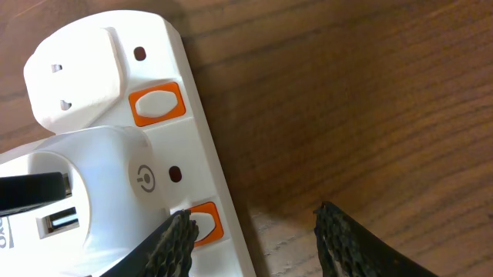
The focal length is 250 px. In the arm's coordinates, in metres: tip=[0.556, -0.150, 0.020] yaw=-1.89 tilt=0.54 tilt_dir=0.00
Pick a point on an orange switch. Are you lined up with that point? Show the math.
Orange switch: at (155, 98)
Spot straight below the gripper: (254, 213)
Error right in the image ≈ -0.039 m
Error up in the image ≈ 0.052 m
Image right, in the arm's axes = (cos(yaw), sin(yaw)) = (cos(-1.89), sin(-1.89)) = (-0.314, -0.949)
Image up, in the arm's axes = (-sin(yaw), cos(yaw)) = (0.949, -0.314)
Move = error right · image right + error up · image up = -0.039 · (-0.314, -0.949) + 0.052 · (0.949, -0.314) = (0.062, 0.021) m
Goal = tip + move = (0.556, -0.150) + (0.062, 0.021) = (0.618, -0.129) m
Length of the move = √(0.062² + 0.021²) = 0.065 m
Lined up (within 0.02 m)? 0.065 ≥ 0.02, so no
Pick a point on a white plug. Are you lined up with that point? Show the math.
White plug: at (72, 68)
Spot straight below the gripper: (254, 213)
Error right in the image ≈ -0.076 m
Error up in the image ≈ 0.067 m
Image right, in the arm's axes = (cos(yaw), sin(yaw)) = (cos(-1.89), sin(-1.89)) = (-0.314, -0.949)
Image up, in the arm's axes = (-sin(yaw), cos(yaw)) = (0.949, -0.314)
Move = error right · image right + error up · image up = -0.076 · (-0.314, -0.949) + 0.067 · (0.949, -0.314) = (0.087, 0.051) m
Goal = tip + move = (0.556, -0.150) + (0.087, 0.051) = (0.643, -0.099) m
Length of the move = √(0.087² + 0.051²) = 0.101 m
Lined up (within 0.02 m)? 0.101 ≥ 0.02, so no
